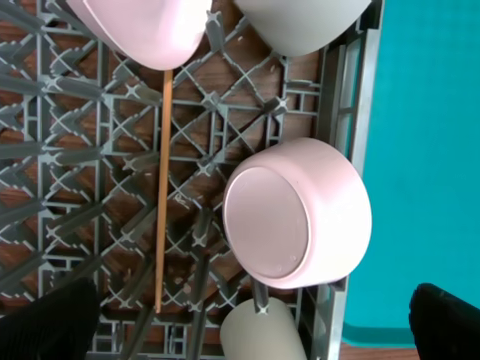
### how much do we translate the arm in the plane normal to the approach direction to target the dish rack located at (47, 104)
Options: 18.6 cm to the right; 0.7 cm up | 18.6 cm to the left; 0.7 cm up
18.6 cm to the left; 0.7 cm up

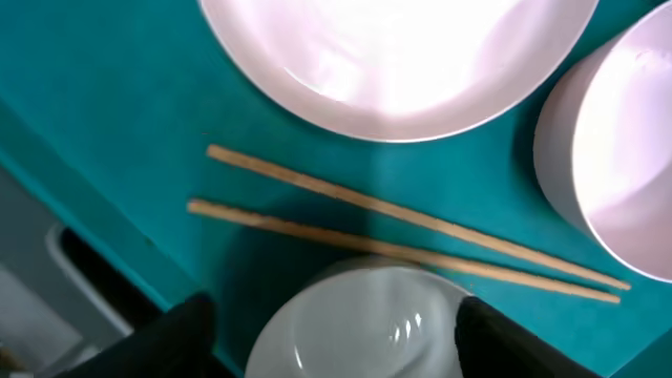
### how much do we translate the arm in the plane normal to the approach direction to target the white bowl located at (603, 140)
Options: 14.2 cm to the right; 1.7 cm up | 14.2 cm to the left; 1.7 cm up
14.2 cm to the right; 1.7 cm up

